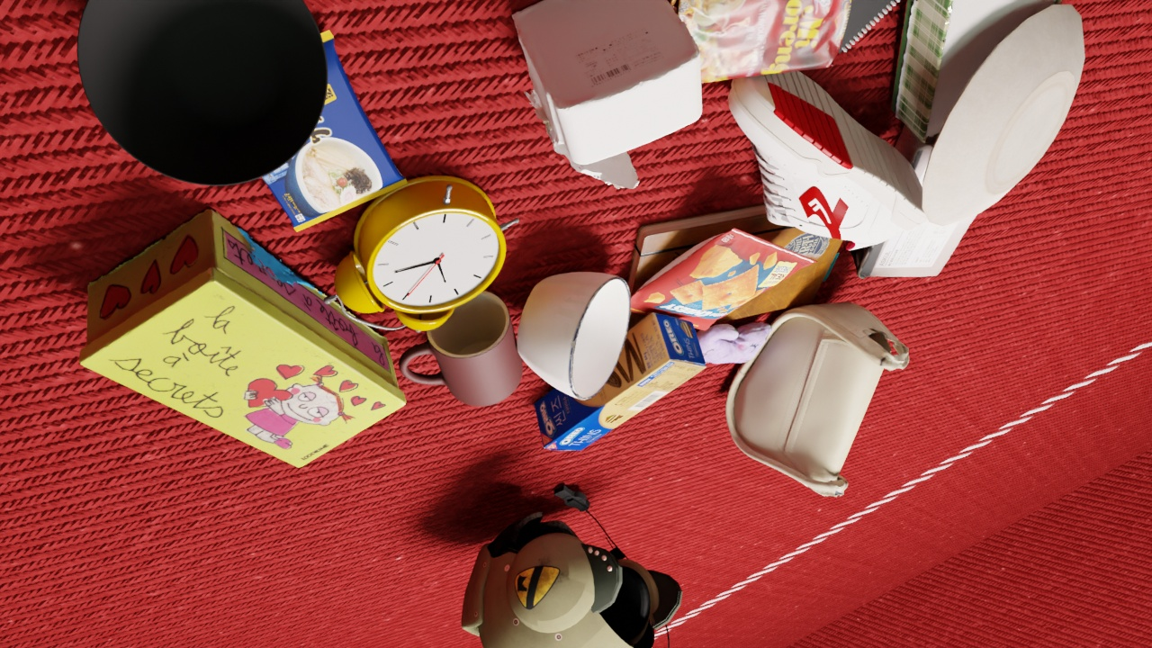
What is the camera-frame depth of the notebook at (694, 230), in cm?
82.8
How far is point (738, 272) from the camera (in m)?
0.765
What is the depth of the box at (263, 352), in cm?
64.2
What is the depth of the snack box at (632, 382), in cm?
85.7
